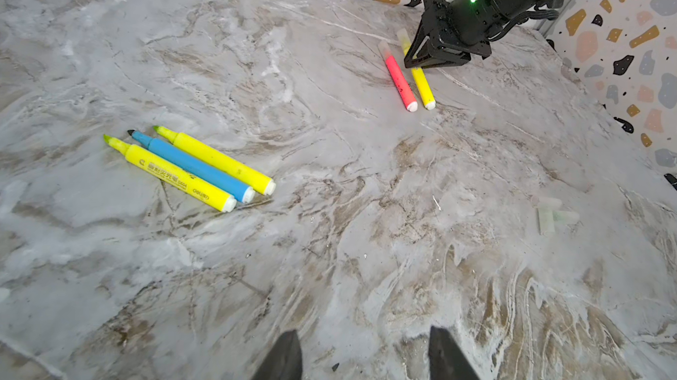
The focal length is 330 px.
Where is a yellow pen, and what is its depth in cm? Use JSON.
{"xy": [138, 155], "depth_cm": 28.3}
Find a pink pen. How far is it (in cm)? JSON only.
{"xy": [401, 83], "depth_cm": 46.8}
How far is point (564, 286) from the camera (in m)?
0.366
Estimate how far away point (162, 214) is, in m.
0.274
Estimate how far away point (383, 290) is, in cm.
29.8
